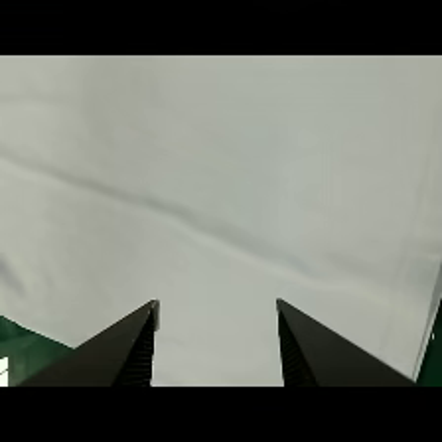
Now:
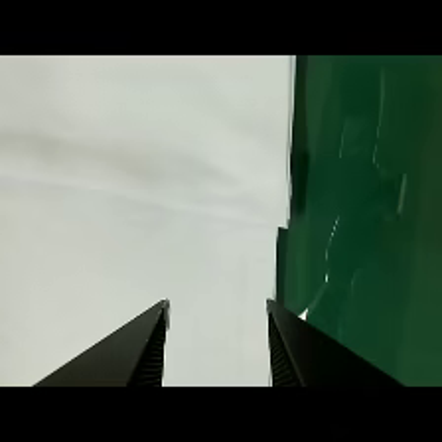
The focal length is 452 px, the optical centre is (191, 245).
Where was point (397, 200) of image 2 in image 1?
out of view
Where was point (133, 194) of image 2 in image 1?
[311, 208]
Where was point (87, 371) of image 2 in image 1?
on the gripper
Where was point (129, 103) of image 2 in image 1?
[333, 114]
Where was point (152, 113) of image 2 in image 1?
[357, 128]
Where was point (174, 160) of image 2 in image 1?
[369, 181]
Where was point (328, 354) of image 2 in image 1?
on the gripper
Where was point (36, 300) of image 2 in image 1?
[178, 294]
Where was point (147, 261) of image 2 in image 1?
[307, 280]
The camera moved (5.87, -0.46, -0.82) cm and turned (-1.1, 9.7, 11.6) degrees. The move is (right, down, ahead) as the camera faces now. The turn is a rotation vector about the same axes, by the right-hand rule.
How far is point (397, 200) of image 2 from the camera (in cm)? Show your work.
In image 1: out of view, so can't triangulate
Depth by eye ≈ 24.9 cm
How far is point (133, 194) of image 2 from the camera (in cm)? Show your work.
In image 1: (311, 208)
Lens distortion: small
Without the rotation = (311, 208) rotated by (1.1, -9.7, -11.6) degrees = (222, 185)
Disparity in x = 222 − 133 = 89 px
Pixels from centre = 222 − 191 = 31 px
Depth = (focal length × move right − pixels from centre × move ahead) ÷ disparity = (452 × 5.87 − 31 × (-0.82)) ÷ 89 = (2653.24 − (-25.42)) ÷ 89 = 2678.66 ÷ 89 = 30.1 cm
